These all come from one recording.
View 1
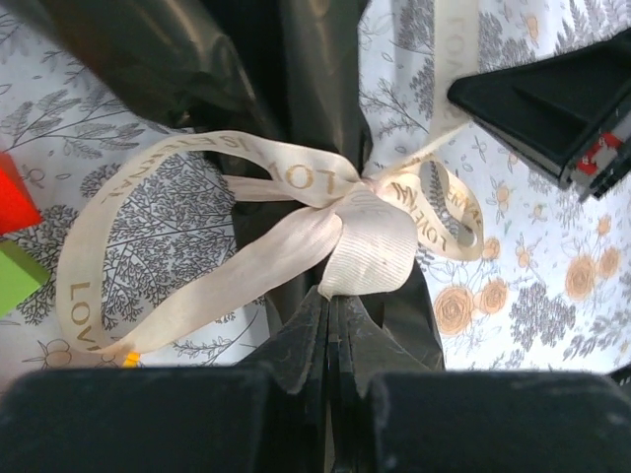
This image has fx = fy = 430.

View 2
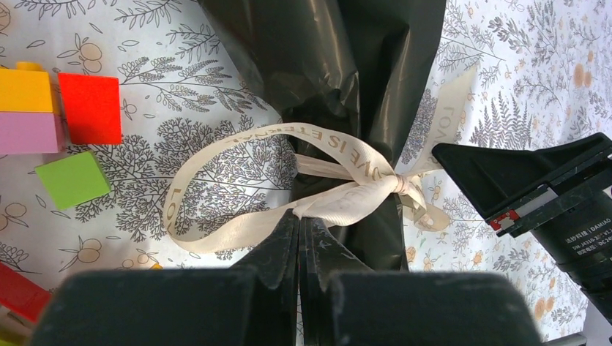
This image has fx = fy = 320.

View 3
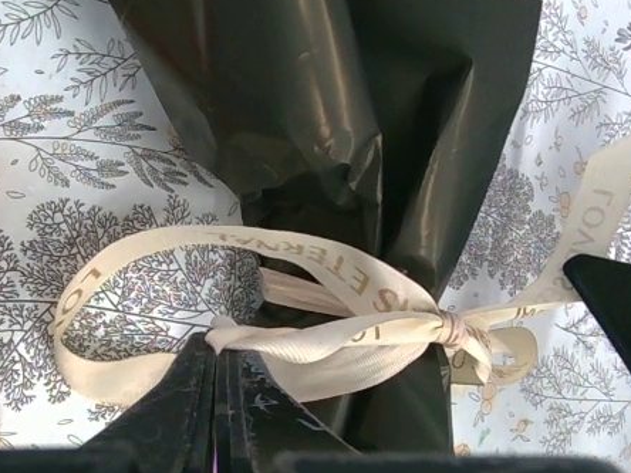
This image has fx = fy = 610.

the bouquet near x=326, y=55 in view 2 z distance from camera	156 mm
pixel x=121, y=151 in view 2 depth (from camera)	194 mm
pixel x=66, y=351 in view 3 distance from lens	221 mm
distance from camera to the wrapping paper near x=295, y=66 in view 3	156 mm
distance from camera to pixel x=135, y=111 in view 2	196 mm
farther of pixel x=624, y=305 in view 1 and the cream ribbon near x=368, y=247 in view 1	pixel x=624, y=305 in view 1
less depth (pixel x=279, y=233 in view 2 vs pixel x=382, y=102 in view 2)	pixel x=279, y=233 in view 2
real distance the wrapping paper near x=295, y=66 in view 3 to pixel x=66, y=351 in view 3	140 mm
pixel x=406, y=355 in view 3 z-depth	187 mm
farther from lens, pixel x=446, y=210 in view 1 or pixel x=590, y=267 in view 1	pixel x=590, y=267 in view 1
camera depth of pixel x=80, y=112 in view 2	167 mm
